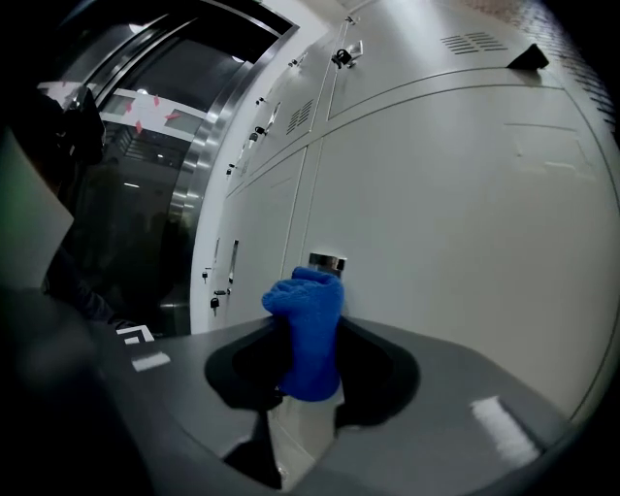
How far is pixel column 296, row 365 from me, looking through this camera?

86 millimeters

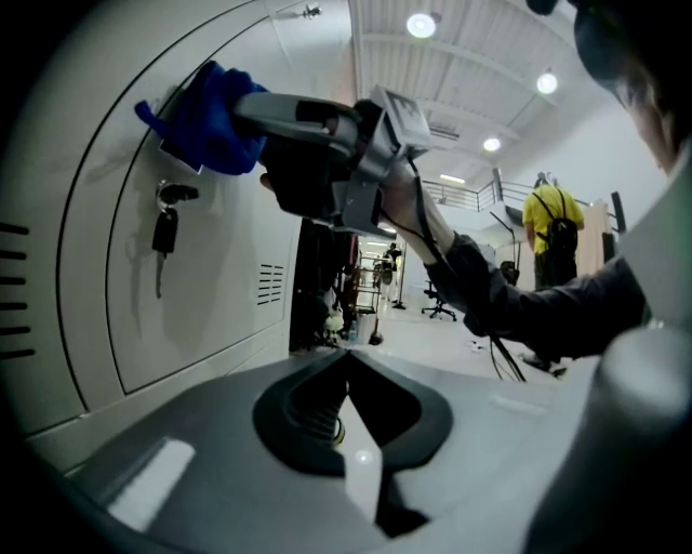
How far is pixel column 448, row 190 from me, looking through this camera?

3819 millimeters

